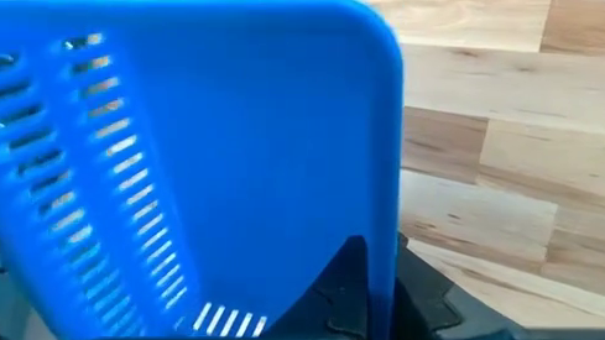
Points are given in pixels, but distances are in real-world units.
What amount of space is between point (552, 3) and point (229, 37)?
0.681ft

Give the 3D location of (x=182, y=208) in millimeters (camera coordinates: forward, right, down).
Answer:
(184, -53, 17)

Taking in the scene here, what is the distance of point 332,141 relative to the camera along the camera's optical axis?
0.158 m

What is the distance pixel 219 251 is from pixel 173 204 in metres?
0.030

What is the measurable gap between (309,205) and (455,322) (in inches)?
4.41

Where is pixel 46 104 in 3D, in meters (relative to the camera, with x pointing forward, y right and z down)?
(0.140, -0.085, -0.022)

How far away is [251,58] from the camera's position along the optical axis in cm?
15.3

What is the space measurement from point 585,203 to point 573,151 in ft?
0.101

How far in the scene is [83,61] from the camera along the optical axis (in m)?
0.149

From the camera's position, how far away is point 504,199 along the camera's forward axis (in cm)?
23.9

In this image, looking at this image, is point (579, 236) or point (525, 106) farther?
point (525, 106)

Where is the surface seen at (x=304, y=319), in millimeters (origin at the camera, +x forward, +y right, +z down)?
(62, 0, 23)

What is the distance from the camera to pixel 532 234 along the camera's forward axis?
0.748 feet

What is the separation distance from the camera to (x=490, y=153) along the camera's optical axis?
0.247 m

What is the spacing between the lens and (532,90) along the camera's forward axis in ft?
0.781

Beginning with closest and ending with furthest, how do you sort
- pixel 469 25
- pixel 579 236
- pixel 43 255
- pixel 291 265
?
1. pixel 43 255
2. pixel 291 265
3. pixel 579 236
4. pixel 469 25

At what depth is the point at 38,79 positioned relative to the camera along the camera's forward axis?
13.7cm

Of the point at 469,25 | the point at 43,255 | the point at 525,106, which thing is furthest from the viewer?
the point at 469,25

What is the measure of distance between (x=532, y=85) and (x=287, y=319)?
0.240 meters

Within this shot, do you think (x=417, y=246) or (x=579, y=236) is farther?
(x=417, y=246)

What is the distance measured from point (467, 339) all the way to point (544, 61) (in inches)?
9.46

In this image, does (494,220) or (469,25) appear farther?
(469,25)

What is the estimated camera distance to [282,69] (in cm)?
15.2
